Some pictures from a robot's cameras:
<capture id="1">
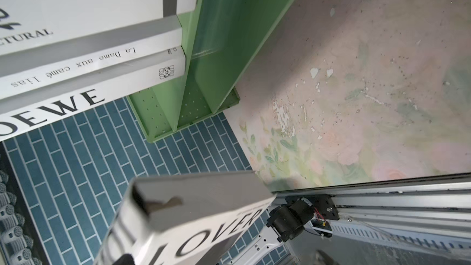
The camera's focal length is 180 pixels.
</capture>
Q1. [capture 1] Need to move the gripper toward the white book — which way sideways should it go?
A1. left

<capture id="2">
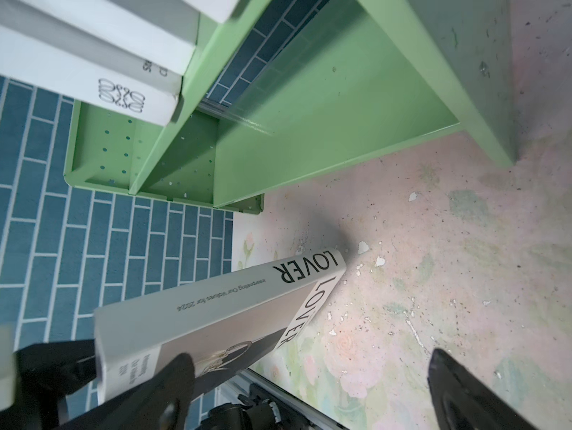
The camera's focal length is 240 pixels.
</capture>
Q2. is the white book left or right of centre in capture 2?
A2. left

